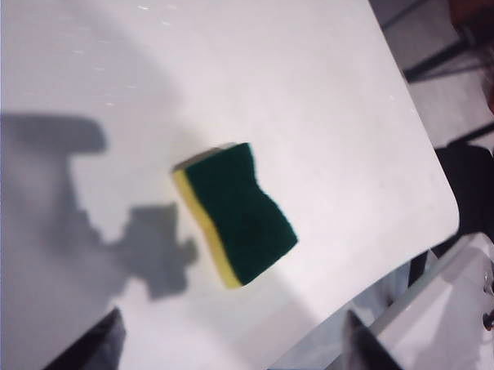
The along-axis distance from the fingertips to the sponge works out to 18.1 cm.
